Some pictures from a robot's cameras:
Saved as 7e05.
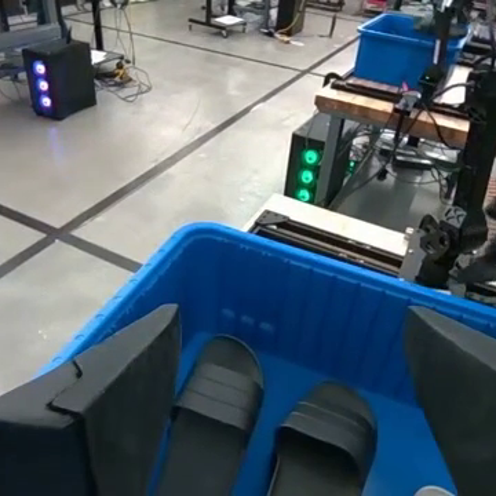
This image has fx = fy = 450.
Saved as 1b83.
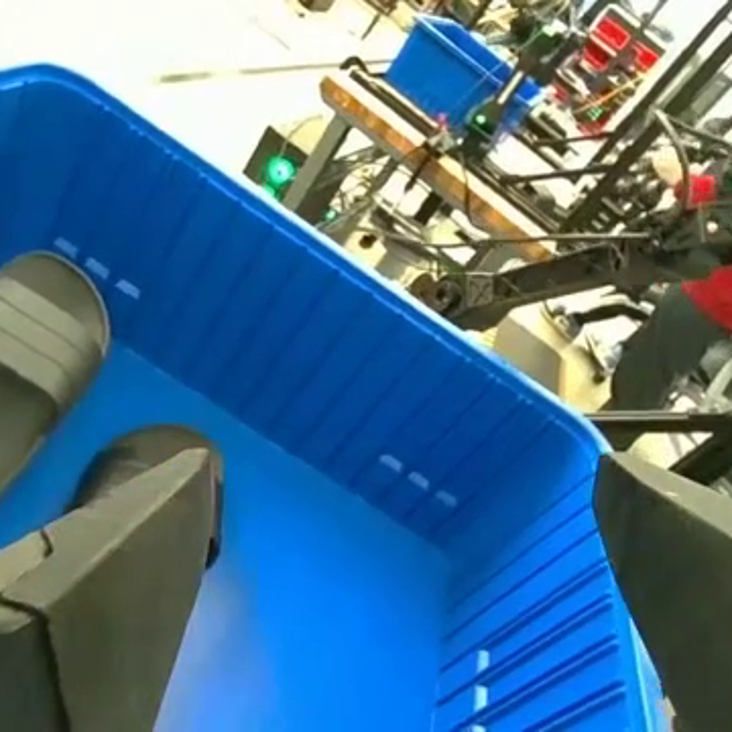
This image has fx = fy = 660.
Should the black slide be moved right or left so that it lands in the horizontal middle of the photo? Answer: right
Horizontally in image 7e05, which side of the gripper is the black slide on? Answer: right
